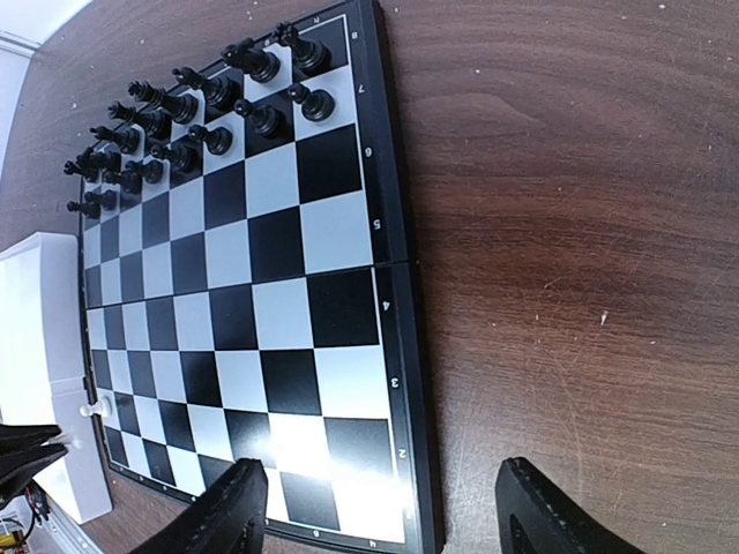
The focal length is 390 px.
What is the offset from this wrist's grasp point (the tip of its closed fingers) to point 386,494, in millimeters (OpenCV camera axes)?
(3, 43, 64)

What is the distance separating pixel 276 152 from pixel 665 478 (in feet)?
0.775

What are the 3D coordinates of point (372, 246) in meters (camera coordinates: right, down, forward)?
(-0.001, -0.012, 0.160)

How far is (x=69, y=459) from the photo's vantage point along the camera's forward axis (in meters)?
0.255

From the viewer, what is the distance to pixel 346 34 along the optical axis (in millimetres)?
166

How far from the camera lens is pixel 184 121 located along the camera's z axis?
0.673 ft

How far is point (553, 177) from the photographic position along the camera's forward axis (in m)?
0.146

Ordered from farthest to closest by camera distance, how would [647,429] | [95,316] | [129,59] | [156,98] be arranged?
[129,59]
[95,316]
[156,98]
[647,429]

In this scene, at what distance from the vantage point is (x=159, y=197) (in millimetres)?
216

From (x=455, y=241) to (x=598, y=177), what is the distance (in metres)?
0.067

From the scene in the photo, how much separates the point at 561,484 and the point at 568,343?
0.210ft

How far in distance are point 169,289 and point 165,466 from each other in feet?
0.402

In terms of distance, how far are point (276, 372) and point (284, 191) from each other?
8.5cm

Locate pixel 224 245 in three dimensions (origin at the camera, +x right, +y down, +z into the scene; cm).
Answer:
(-7.8, -1.5, 19.2)

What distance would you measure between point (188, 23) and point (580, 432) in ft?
1.201

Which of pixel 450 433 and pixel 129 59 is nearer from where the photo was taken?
pixel 450 433

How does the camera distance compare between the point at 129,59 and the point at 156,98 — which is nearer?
the point at 156,98

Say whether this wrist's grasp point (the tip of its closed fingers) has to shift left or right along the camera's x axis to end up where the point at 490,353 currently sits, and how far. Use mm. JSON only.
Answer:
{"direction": "right", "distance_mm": 46}

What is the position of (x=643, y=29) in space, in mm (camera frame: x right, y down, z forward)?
(123, -113, 126)

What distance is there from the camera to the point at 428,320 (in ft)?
0.547

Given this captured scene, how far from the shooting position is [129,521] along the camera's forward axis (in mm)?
273

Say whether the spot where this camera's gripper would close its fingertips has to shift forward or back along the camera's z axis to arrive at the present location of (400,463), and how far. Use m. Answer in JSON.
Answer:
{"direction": "forward", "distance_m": 0.062}

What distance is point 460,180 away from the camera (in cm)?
16.2

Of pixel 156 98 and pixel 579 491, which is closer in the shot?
pixel 579 491

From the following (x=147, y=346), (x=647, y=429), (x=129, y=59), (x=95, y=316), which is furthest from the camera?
(x=129, y=59)

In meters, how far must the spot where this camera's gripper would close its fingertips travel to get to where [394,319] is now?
0.074

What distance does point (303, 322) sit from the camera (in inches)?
6.78
